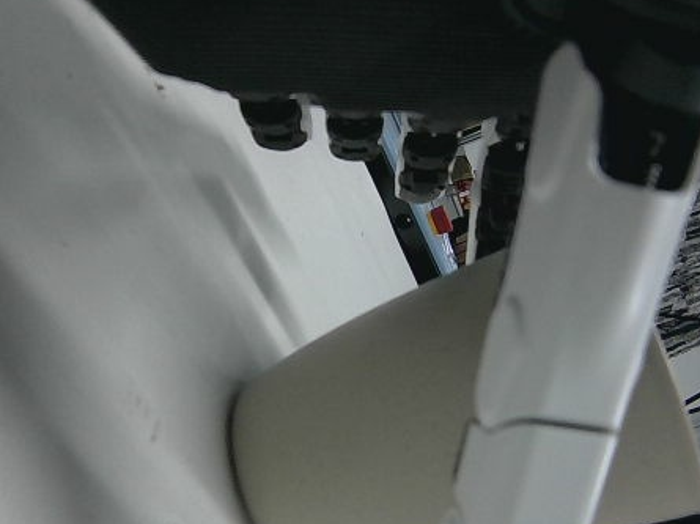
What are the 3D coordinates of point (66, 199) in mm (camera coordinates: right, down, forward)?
(-61, -13, 157)

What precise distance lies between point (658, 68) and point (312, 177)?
0.327m

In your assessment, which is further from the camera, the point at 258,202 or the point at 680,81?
the point at 258,202

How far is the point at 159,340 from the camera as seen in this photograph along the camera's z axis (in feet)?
0.569

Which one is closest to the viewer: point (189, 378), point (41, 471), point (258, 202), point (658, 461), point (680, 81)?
point (680, 81)

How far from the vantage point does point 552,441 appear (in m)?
0.084

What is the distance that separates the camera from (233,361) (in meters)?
0.209

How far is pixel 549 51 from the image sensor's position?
84mm

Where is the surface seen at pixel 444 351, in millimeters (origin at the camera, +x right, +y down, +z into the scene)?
(21, 20, 162)

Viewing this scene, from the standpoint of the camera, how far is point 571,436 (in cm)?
8.3

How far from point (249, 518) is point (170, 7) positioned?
0.138m

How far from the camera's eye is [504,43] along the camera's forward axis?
0.083m

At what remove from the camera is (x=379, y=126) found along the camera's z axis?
173 millimetres

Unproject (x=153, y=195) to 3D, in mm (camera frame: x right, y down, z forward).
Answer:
(-53, -18, 198)

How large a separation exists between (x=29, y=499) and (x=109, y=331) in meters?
0.046

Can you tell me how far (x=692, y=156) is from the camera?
2.82 inches

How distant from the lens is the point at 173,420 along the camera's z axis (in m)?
0.166

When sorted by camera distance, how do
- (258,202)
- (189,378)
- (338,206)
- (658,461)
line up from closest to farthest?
(658,461)
(189,378)
(258,202)
(338,206)

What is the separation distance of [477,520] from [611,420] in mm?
22

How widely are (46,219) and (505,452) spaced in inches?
4.15

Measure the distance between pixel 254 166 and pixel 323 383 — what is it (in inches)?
5.65

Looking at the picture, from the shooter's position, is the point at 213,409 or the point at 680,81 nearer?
the point at 680,81

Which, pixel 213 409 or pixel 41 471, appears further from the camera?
pixel 213 409
